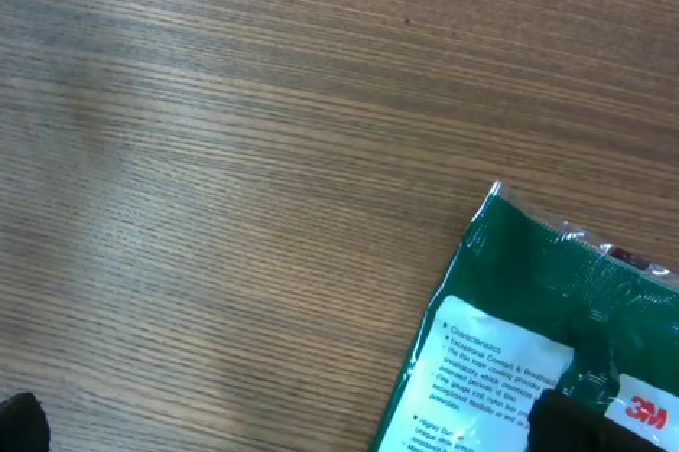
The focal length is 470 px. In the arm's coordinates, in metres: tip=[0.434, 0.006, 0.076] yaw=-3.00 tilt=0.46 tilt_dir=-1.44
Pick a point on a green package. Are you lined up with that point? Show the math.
Green package: at (558, 315)
Where the gripper would land: (286, 342)
Offset right in the image ≈ 0.101 m
Offset up in the image ≈ 0.013 m
Image right, in the arm's axes = (cos(yaw), sin(yaw)) = (cos(-3.00), sin(-3.00)) = (-0.990, -0.141)
Image up, in the arm's axes = (-sin(yaw), cos(yaw)) = (0.141, -0.990)
Move = offset right × image right + offset up × image up = 0.101 × (-0.990, -0.141) + 0.013 × (0.141, -0.990) = (-0.098, -0.027) m
Goal = tip + move = (0.434, 0.006) + (-0.098, -0.027) = (0.336, -0.021) m
Length of the move = √((-0.098)² + (-0.027)²) = 0.102 m
Lined up (within 0.02 m)? 0.102 ≥ 0.02, so no
